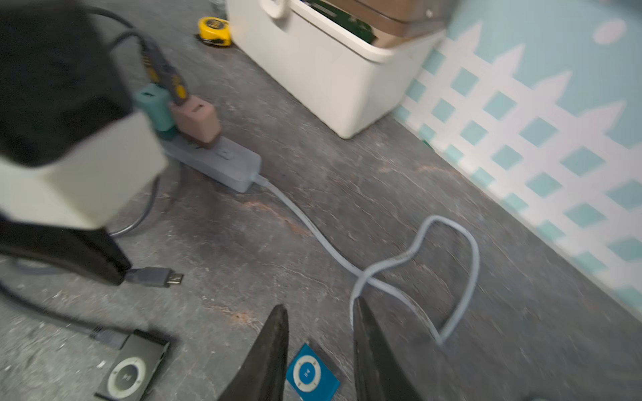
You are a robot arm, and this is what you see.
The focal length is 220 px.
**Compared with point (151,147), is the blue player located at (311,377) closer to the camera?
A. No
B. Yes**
A

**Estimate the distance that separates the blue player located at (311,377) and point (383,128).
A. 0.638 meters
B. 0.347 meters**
B

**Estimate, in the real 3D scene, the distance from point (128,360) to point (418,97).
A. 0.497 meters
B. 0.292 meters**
A

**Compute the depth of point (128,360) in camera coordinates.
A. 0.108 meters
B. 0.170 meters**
B

